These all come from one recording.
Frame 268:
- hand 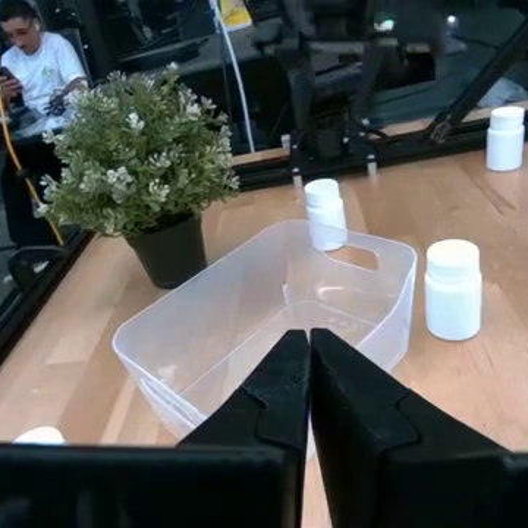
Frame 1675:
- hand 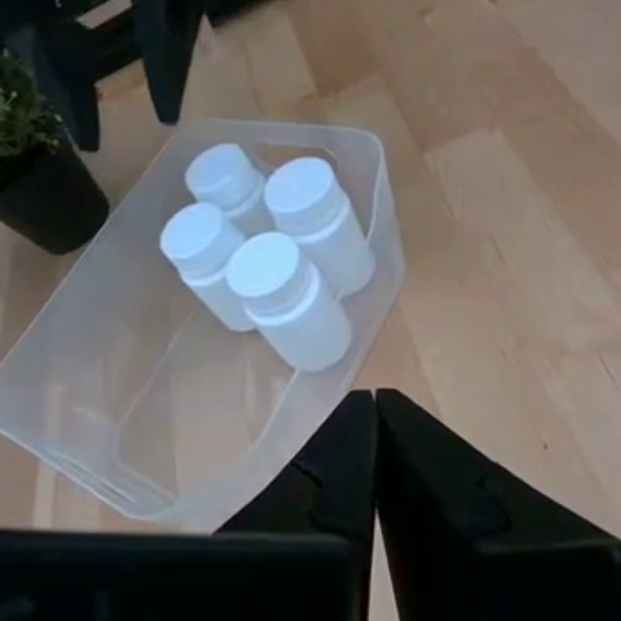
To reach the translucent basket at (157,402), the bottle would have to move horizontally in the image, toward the left.
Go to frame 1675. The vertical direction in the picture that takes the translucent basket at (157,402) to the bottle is up.
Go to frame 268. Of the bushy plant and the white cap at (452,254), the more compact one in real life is the white cap.
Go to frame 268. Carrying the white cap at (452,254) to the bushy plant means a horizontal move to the left in the frame.
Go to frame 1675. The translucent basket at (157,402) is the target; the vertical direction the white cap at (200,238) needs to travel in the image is down.
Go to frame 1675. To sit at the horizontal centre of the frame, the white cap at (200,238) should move right.
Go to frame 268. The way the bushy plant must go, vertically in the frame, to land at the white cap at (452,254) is down.
